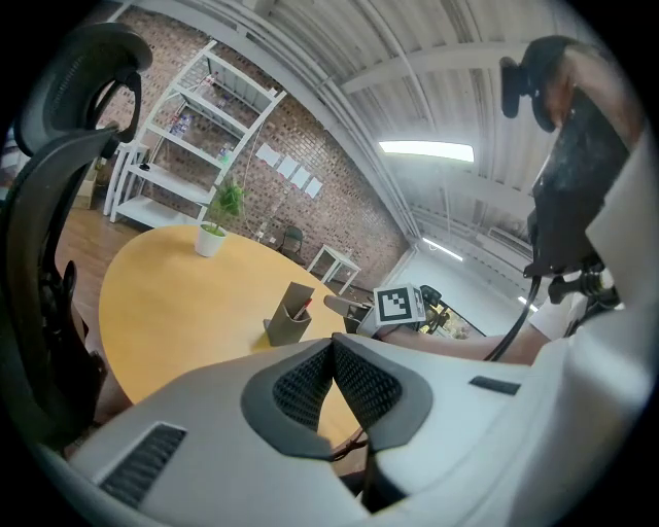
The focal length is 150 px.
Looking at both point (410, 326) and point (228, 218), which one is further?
point (228, 218)

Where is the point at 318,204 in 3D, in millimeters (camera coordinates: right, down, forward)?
(-219, -1010, 2651)

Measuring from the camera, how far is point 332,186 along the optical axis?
8.565 ft

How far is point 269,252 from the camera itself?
0.90 meters

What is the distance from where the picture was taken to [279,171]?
201.1cm

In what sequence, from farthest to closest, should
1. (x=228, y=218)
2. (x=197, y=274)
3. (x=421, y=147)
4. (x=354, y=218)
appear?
1. (x=354, y=218)
2. (x=228, y=218)
3. (x=421, y=147)
4. (x=197, y=274)

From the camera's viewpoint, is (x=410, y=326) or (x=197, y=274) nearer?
(x=410, y=326)

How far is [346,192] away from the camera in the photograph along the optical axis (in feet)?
9.33

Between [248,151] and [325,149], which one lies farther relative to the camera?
[325,149]

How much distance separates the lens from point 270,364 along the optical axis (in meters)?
0.07

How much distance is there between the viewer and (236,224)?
6.720 feet

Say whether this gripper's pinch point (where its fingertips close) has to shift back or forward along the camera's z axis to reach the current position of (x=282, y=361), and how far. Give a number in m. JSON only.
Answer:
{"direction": "back", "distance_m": 0.039}

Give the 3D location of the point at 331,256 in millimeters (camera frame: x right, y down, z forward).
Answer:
(0, -98, 3424)

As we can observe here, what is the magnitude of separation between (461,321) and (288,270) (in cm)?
460.3

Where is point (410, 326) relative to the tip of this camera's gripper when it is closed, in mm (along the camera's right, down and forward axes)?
(135, 65, 141)

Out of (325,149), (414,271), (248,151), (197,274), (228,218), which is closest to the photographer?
(197,274)

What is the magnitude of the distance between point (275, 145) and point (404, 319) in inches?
96.95

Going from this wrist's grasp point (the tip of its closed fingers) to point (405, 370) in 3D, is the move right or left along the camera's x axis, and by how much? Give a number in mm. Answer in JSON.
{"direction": "right", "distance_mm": 26}

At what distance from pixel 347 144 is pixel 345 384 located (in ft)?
9.85

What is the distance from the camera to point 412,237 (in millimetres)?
4586

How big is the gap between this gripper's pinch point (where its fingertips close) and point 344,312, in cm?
19.4

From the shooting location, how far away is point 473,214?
2.26m

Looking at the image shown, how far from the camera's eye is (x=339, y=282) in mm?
4016

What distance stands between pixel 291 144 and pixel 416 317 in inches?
99.65

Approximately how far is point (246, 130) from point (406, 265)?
5.19 m

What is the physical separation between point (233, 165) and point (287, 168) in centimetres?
76.6

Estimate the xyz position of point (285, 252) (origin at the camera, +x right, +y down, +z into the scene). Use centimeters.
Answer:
(-71.7, -13.5, 240.1)
